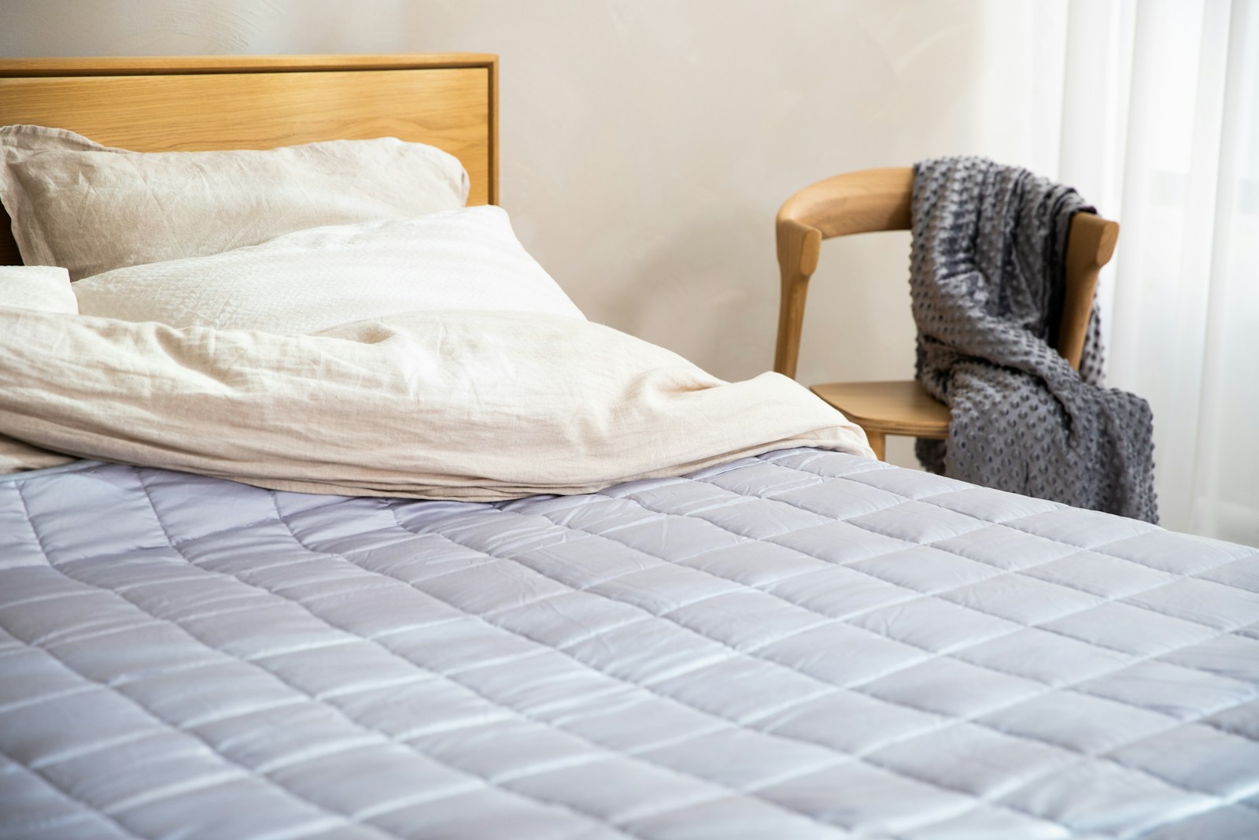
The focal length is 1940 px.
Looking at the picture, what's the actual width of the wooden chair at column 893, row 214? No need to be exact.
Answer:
About 50 cm
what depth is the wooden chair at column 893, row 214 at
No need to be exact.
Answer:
About 327 cm
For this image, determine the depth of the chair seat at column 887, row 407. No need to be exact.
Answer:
About 307 cm
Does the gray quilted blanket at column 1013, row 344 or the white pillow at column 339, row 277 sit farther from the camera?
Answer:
The gray quilted blanket
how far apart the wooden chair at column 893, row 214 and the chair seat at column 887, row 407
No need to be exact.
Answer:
About 38 cm
